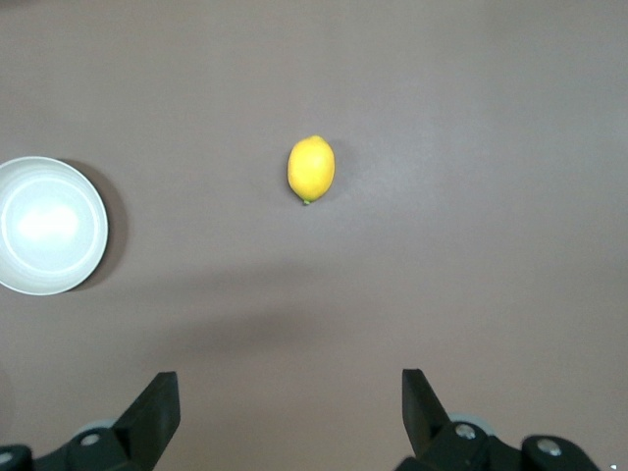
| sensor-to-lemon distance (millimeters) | 501 |
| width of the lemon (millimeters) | 63 |
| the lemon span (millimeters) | 89 |
